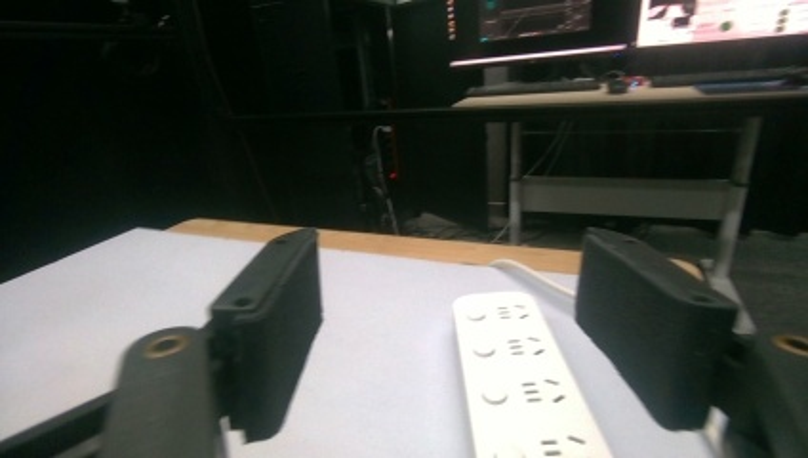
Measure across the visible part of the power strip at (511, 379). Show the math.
Physical size ≈ 6.8 cm
Opposite edges: (465, 387), (571, 370)
Size in pixels = √((571 − 465)² + (387 − 370)²) = 107 px
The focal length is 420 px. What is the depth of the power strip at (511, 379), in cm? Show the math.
Depth = focal length × physical size / size in pixels = 420 × 6.8 / 107 = 26.7 cm
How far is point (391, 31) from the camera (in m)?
2.083
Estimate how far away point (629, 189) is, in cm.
160.5
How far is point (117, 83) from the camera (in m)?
1.161
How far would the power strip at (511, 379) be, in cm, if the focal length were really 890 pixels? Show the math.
Depth = focal length × physical size / size in pixels = 890 × 6.8 / 107 = 56.6 cm
